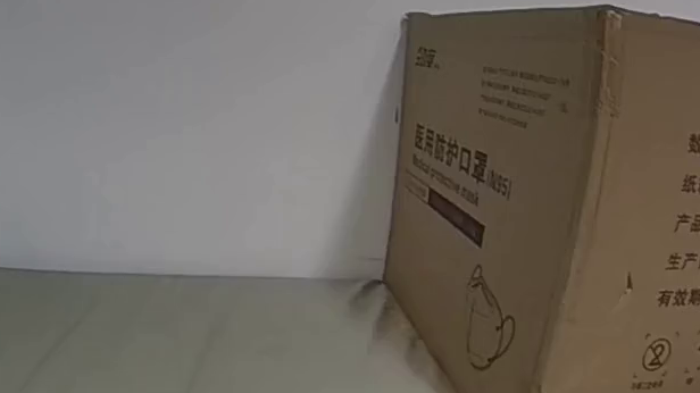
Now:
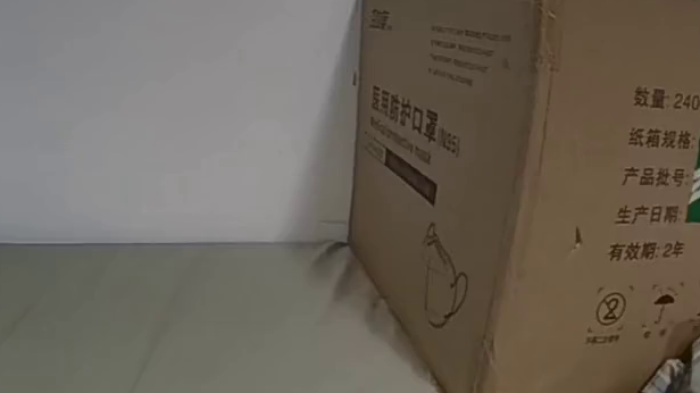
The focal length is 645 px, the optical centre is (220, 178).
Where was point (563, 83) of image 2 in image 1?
[620, 129]
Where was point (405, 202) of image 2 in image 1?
[449, 243]
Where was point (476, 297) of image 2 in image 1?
[524, 341]
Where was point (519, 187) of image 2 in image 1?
[574, 233]
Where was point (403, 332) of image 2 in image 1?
[443, 373]
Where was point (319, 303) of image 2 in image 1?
[358, 342]
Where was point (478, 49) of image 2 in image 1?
[533, 91]
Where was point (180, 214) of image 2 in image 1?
[216, 246]
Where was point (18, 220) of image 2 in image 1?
[51, 247]
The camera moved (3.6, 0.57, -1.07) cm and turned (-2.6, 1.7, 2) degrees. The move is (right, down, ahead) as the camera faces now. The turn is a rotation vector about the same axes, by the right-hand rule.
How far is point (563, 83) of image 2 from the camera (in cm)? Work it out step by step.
Match in image 1: (620, 129)
Lens distortion: too large to triangulate
Depth ≈ 55.8 cm
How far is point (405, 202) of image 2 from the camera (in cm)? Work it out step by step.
Match in image 1: (449, 243)
Lens distortion: too large to triangulate
Depth ≈ 91.5 cm
